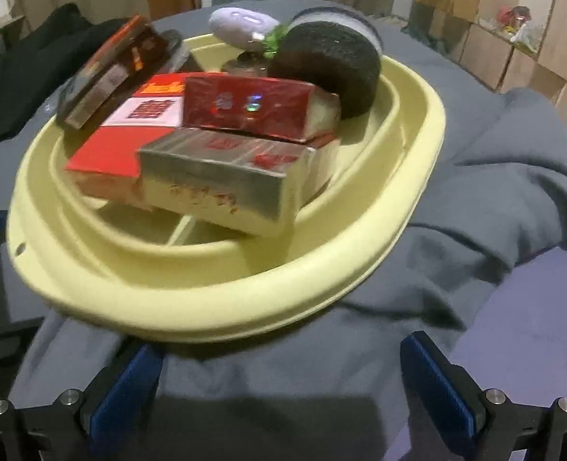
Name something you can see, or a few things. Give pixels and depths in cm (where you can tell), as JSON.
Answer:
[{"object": "grey blanket", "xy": [492, 192], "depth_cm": 12.8}, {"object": "wooden cabinet", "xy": [530, 20]}]

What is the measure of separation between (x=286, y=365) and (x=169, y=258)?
58mm

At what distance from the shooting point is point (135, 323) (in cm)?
7.8

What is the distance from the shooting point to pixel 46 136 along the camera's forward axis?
0.470 feet

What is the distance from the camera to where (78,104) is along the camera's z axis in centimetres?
14.3

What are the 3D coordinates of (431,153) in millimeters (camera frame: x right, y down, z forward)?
(64, -34, 116)

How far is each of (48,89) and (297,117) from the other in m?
0.499

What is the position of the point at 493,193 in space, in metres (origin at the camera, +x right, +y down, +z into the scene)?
(0.109, -0.021, 0.128)

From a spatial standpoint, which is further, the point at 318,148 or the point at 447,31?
the point at 447,31

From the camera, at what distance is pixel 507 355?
0.109m

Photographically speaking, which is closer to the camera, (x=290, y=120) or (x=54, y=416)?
(x=54, y=416)

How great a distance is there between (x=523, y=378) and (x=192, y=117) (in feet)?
0.648

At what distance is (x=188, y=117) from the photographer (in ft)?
0.377

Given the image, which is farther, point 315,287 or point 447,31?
point 447,31

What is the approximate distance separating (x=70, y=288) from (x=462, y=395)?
0.423 ft

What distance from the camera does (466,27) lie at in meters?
1.267

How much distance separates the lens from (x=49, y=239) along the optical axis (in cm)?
9.5

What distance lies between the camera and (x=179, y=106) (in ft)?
0.425
